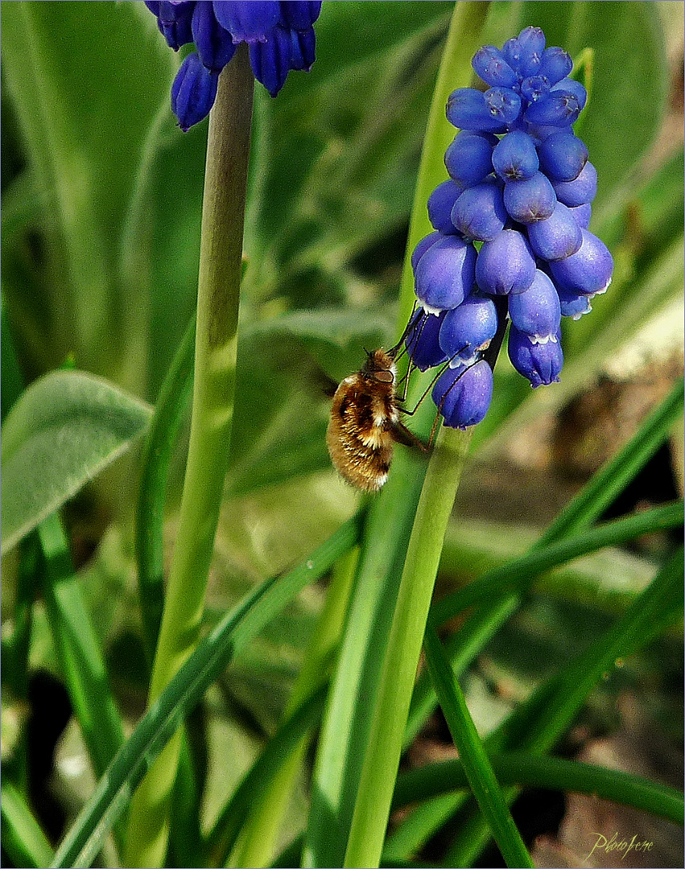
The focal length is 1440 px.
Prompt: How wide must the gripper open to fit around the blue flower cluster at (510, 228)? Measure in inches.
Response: 0.5

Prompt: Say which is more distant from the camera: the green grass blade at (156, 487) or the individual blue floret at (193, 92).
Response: green grass blade

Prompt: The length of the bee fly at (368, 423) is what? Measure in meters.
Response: 0.012

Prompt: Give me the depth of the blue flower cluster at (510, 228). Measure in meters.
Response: 0.104

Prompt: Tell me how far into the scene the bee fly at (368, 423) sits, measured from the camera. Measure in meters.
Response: 0.122

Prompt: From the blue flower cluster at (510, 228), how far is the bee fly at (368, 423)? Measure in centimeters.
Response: 2.5

